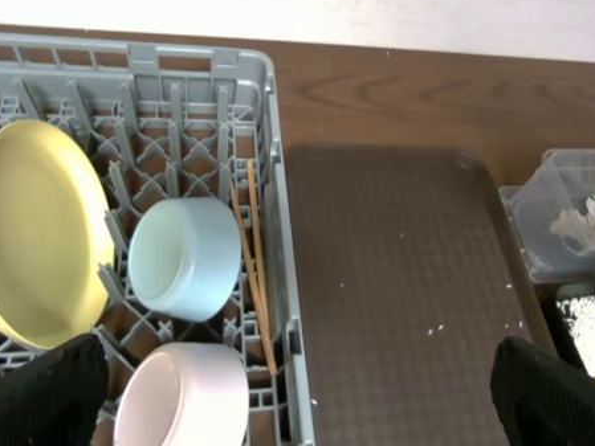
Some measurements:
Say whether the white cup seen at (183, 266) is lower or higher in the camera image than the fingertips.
The white cup seen at (183, 266) is higher in the camera image.
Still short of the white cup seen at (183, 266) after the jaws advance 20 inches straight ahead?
no
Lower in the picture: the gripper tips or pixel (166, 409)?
In the picture, pixel (166, 409) appears lower than the gripper tips.
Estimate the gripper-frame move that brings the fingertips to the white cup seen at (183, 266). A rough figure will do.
Move the gripper 4 inches to the left, 5 inches down and 9 inches forward.
